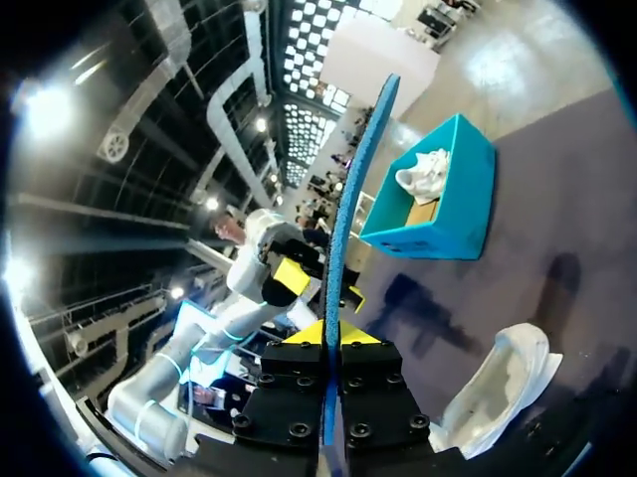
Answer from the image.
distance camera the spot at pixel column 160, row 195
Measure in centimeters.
Approx. 358.4 cm
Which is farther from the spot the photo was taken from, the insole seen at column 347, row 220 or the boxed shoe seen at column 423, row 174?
The boxed shoe
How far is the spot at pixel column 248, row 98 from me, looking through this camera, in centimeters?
Approx. 466.6 cm
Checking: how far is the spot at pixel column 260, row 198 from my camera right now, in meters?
Approx. 7.160 m
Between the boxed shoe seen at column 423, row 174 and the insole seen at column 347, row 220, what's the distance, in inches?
Approx. 19.5 in
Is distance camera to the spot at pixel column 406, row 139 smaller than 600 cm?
Yes
